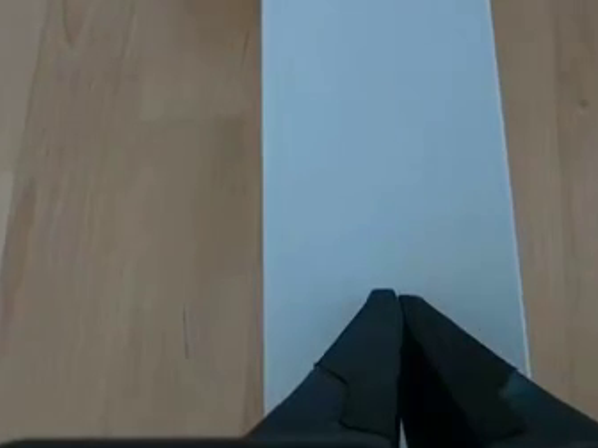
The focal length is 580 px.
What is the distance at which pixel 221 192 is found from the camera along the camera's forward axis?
0.627ft

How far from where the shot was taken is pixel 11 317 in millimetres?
200

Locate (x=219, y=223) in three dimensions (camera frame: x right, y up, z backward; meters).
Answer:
(-0.025, 0.000, -0.189)

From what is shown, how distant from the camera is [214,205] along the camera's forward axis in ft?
0.626

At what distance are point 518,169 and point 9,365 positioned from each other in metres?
0.174

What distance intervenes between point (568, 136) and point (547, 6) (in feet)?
0.145

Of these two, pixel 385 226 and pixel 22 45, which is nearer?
pixel 385 226

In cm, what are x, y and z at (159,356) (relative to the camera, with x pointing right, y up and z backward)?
(-4.3, -4.1, -18.4)

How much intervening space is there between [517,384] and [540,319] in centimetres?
9.9

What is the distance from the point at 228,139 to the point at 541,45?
105 mm

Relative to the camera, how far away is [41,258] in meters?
0.202

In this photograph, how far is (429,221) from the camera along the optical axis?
111 mm

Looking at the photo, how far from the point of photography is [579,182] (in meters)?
0.163

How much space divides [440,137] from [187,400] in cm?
11.4

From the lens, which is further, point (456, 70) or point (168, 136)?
point (168, 136)

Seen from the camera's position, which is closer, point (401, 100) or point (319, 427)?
point (319, 427)

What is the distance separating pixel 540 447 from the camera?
54 millimetres

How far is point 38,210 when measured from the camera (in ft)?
0.678

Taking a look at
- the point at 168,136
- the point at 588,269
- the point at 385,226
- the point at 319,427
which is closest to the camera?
the point at 319,427

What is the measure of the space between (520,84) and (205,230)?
11.0 cm

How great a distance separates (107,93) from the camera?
211mm

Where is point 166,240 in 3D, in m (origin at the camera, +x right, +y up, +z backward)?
(-0.043, -0.006, -0.192)

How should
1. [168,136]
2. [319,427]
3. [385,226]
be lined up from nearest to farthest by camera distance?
[319,427] < [385,226] < [168,136]
